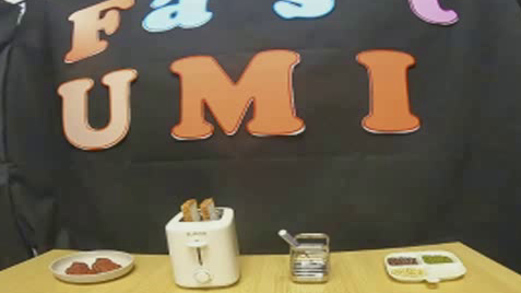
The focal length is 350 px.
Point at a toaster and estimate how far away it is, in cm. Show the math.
Pixel: (202, 242)
Endpoints: (170, 254), (237, 244)
Size in pixels = sqrt((237 - 170)^2 + (254 - 244)^2) = 68 px
True size: about 14.8 cm
Distance from the camera = focal length * true size / size in pixels = 350 * 14.8 / 68 = 76.2 cm
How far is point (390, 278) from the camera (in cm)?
73.3
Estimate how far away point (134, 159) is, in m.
0.980
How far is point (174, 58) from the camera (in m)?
0.949
